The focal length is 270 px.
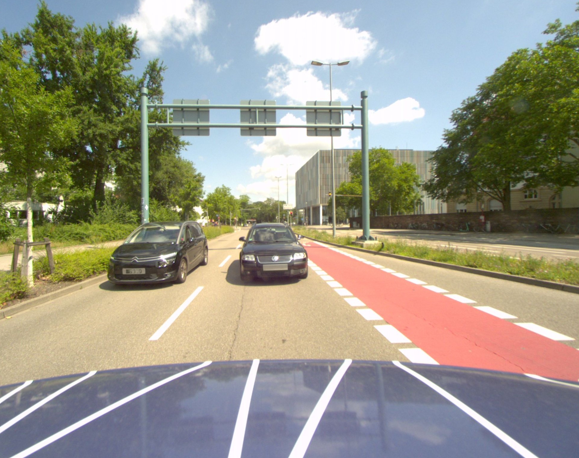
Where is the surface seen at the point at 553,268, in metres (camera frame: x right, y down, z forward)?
(6.51, 0.98, 7.76)

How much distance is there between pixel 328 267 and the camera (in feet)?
30.7

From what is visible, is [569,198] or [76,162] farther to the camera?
[569,198]

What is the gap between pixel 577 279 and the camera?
21.1ft

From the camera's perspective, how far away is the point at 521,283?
21.8ft

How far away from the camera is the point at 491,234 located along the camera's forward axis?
94.3ft

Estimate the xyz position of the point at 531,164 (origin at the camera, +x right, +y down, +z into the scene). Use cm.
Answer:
(1795, -485, 2300)

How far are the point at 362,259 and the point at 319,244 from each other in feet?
20.7

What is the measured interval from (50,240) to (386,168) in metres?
48.7

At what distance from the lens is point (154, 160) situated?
25.2 meters

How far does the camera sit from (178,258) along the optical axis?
6470 mm

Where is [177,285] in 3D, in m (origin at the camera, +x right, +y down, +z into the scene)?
(-2.81, 1.38, 6.40)

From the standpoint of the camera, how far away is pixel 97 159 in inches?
813

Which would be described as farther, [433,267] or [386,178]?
[386,178]

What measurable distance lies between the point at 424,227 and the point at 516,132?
18.0 meters

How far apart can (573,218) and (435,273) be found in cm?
2633

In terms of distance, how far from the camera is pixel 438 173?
3346cm

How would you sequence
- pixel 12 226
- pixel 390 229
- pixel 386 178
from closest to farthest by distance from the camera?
pixel 12 226
pixel 390 229
pixel 386 178

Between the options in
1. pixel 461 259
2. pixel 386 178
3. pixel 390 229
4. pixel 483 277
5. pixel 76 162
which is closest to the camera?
pixel 483 277

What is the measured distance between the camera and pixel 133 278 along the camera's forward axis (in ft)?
19.0

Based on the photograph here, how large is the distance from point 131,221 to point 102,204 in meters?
3.01

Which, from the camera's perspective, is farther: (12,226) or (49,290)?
(12,226)

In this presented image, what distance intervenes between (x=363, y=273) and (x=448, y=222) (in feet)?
112
